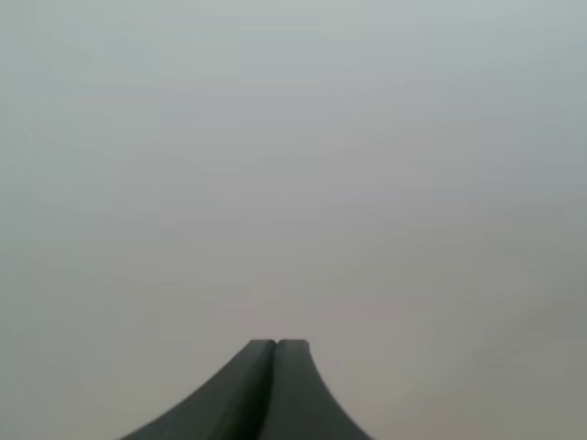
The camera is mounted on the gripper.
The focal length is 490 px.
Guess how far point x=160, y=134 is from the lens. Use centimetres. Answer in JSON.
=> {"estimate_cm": 44.2}
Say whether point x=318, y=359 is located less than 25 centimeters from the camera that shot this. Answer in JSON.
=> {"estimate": false}
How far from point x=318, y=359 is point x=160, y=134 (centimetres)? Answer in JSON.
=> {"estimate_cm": 26.9}
